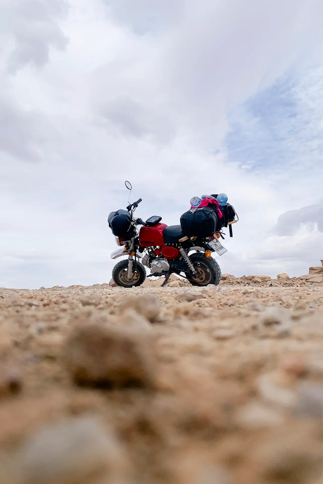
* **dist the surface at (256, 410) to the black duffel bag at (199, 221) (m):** 3.1
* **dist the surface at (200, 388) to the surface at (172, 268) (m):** 3.2
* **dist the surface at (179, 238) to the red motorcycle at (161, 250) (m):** 0.3
